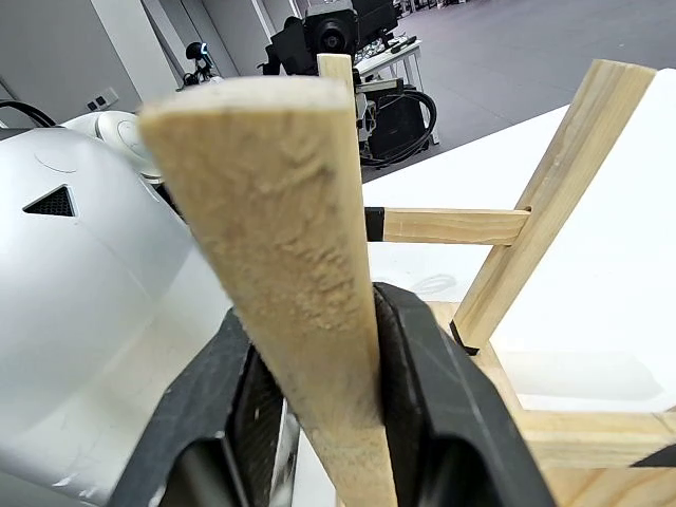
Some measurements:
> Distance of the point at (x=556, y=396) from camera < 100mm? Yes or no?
no
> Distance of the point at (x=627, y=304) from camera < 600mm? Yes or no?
yes
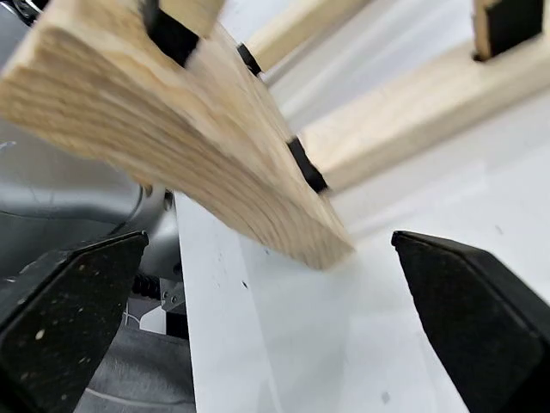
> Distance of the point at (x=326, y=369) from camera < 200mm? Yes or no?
yes
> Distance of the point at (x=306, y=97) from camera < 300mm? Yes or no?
yes
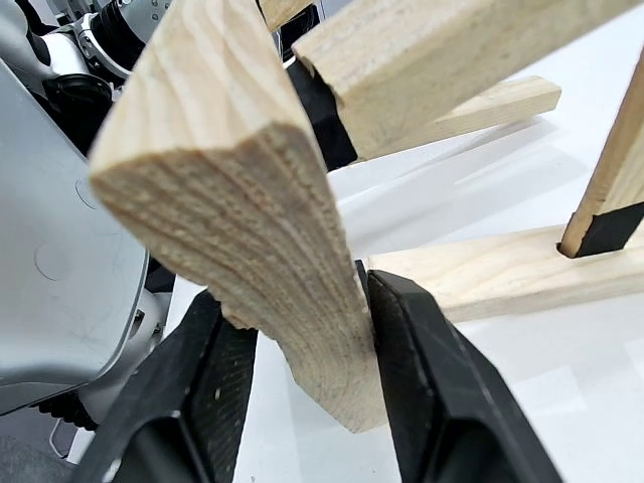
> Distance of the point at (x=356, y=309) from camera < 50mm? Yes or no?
no
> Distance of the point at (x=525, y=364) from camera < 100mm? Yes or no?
no
